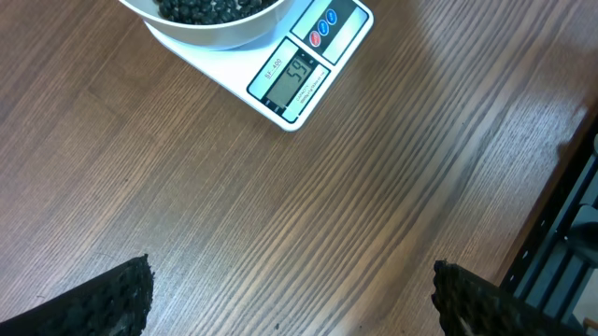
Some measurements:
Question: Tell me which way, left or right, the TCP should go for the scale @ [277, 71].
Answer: left

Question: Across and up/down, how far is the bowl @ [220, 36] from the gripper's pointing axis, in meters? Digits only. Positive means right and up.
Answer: -0.057, 0.062

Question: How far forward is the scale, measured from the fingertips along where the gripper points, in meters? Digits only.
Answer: 0.226

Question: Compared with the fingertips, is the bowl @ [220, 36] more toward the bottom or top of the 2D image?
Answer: top

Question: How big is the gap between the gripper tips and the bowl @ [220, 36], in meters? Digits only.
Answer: 0.187

